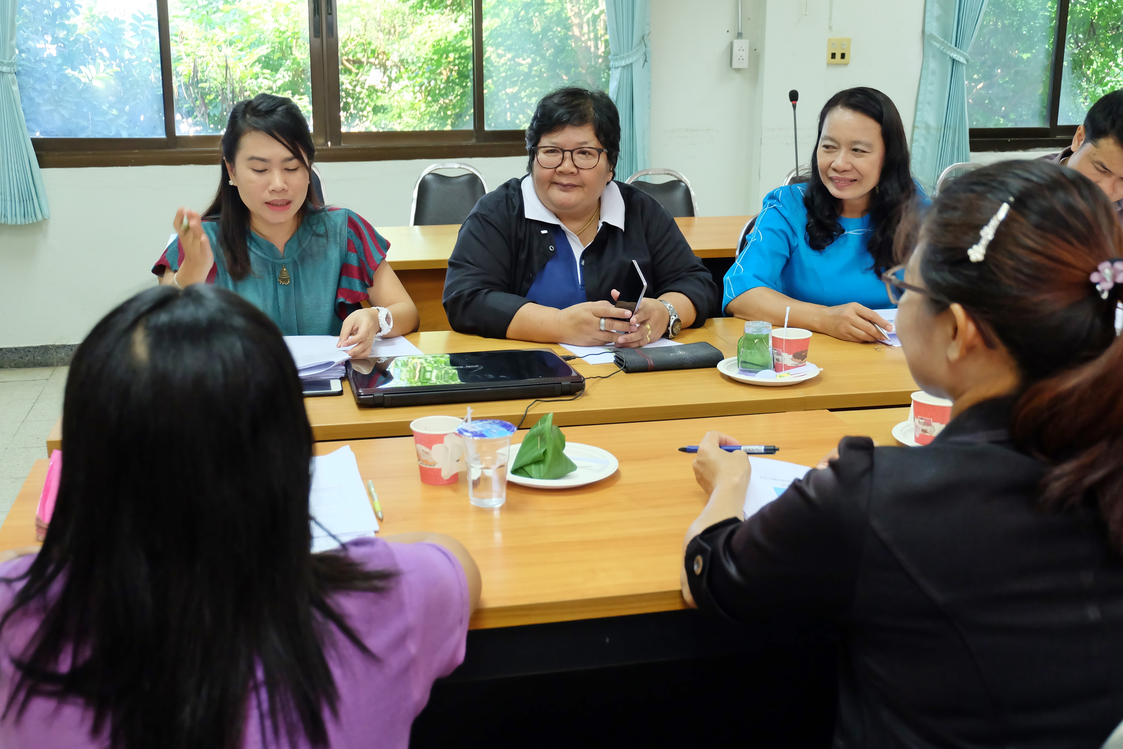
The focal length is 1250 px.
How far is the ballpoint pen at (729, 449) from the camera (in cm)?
178.5
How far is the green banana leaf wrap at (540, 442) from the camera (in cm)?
170.0
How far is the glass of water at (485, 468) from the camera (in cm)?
162.1
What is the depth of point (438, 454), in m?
1.664
